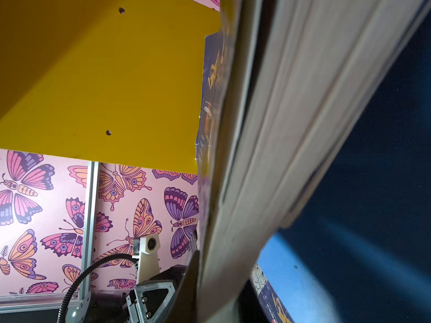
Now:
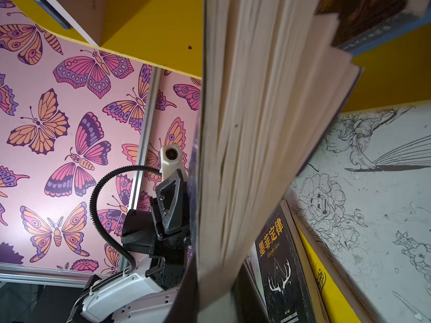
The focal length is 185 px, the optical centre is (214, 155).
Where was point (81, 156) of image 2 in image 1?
[18, 182]
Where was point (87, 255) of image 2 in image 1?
[44, 278]
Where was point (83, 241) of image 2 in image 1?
[37, 267]
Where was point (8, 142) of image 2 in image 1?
out of view
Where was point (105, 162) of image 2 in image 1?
[50, 187]
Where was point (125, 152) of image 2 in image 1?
[73, 174]
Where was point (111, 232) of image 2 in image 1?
[68, 255]
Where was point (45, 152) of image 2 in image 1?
out of view
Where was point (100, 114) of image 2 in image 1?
hidden
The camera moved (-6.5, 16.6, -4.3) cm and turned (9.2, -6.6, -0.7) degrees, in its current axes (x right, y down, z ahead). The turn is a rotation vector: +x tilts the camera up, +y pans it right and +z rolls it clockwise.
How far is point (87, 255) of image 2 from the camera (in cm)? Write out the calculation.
Match in image 1: (44, 278)
Lens distortion: small, but non-square pixels can throw off triangulation
Depth ≈ 71.7 cm
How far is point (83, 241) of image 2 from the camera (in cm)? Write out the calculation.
Match in image 1: (37, 267)
Lens distortion: small, but non-square pixels can throw off triangulation
Depth ≈ 70.8 cm
